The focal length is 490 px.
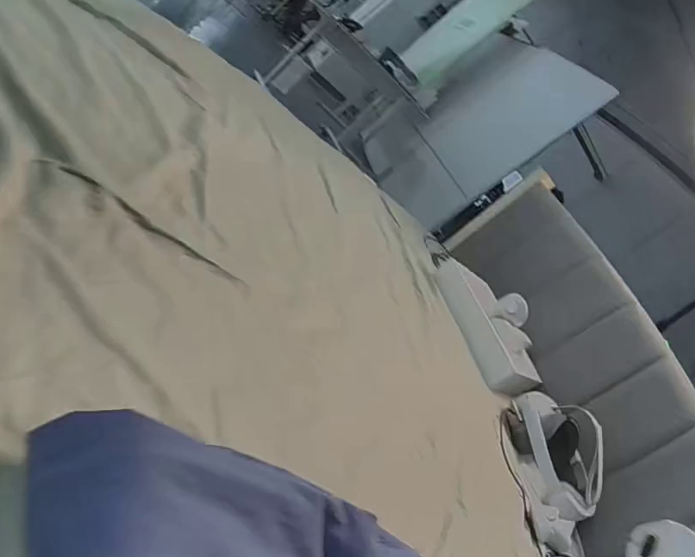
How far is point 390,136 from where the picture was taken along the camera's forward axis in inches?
173.26

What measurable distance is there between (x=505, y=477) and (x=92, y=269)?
0.644 meters

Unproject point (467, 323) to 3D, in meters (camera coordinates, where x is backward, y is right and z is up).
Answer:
(-0.968, 0.242, -0.084)

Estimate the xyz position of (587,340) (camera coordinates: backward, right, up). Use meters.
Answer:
(-1.030, 0.545, -0.118)

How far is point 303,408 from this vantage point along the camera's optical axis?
37.5cm

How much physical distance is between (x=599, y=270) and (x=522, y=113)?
246.7cm

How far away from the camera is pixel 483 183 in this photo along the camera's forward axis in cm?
308.8

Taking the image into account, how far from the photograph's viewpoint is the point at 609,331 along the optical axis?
1.004 meters

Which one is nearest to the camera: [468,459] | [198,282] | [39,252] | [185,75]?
[39,252]

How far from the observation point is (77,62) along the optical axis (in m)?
0.456

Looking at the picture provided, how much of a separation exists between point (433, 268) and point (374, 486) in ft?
2.646

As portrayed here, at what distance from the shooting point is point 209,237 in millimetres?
429

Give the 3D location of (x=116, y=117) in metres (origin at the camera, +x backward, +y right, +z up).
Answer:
(-0.442, -0.221, 0.169)

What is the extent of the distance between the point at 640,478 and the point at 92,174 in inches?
39.47

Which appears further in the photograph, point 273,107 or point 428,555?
point 273,107

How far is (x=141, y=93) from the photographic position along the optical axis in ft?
1.734

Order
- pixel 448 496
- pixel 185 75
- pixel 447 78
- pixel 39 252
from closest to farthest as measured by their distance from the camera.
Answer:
pixel 39 252
pixel 448 496
pixel 185 75
pixel 447 78

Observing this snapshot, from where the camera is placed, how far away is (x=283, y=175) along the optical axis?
28.31 inches

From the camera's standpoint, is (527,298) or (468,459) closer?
(468,459)

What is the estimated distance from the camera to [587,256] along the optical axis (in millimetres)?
1139

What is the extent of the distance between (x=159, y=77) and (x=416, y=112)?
3.612 m

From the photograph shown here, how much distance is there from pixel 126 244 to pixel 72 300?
0.082m

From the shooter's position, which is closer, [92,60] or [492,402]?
[92,60]
